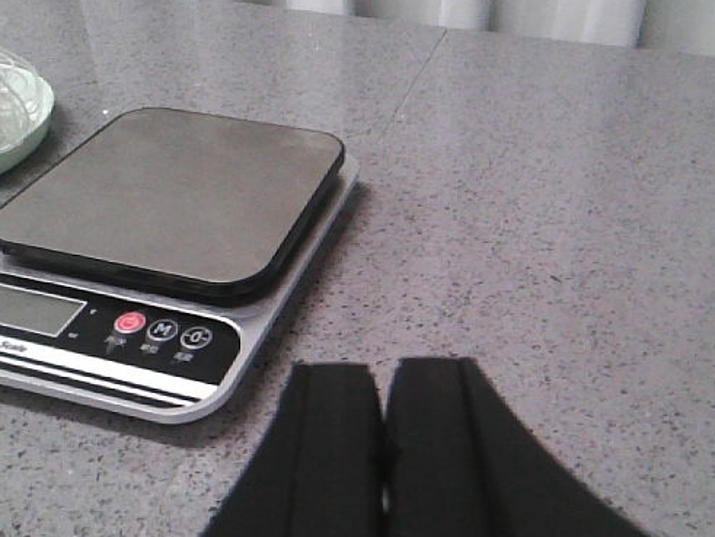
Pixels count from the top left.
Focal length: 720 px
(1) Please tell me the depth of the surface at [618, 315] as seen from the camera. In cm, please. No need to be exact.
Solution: 34 cm or so.
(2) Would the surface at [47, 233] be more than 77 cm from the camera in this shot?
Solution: no
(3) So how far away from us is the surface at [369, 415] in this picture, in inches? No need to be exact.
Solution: Roughly 4 in.
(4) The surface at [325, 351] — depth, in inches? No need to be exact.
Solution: It's 12 in away.
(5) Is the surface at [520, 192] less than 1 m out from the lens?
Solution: yes
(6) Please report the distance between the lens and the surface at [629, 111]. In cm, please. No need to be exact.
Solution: Roughly 52 cm from the viewpoint.
